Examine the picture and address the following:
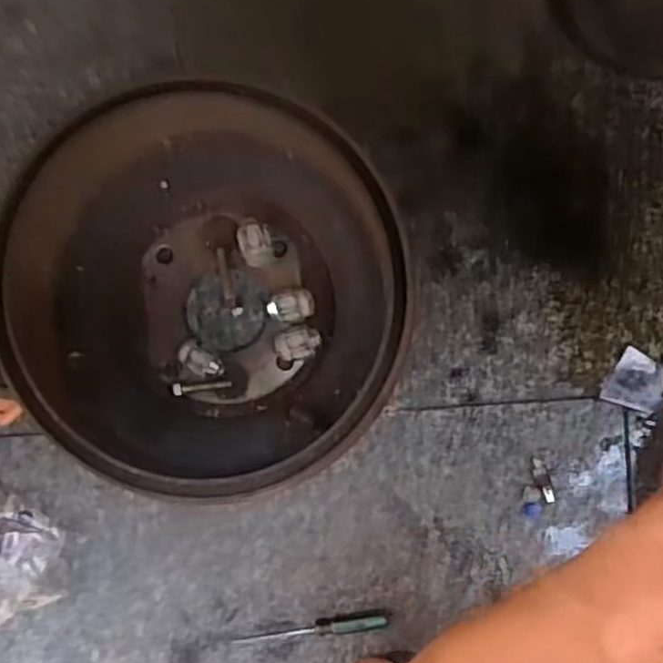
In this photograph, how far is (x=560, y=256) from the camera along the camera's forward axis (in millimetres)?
531

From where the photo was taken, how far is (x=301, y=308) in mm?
526

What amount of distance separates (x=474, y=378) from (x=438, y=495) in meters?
0.09

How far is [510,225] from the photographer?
541 mm

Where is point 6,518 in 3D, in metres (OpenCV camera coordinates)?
(-0.223, 0.139, 0.531)

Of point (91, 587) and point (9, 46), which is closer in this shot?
point (91, 587)

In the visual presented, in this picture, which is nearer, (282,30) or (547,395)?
(547,395)

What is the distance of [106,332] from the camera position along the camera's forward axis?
54.8cm

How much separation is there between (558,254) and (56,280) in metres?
0.35

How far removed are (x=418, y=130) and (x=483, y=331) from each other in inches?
5.85

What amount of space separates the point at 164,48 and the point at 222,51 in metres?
0.04

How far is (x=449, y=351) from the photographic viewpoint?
534 millimetres

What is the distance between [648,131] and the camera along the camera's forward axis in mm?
537

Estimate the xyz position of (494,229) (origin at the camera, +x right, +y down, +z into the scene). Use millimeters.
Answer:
(123, -67, 542)

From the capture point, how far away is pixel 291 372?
0.54 m

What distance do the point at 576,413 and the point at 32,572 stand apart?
41.4 centimetres

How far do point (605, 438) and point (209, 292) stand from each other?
308 millimetres

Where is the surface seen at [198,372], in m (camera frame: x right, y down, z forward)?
(-0.087, 0.036, 0.524)

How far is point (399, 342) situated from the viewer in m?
0.47

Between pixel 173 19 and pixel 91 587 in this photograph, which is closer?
pixel 91 587

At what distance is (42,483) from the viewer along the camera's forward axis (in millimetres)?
558
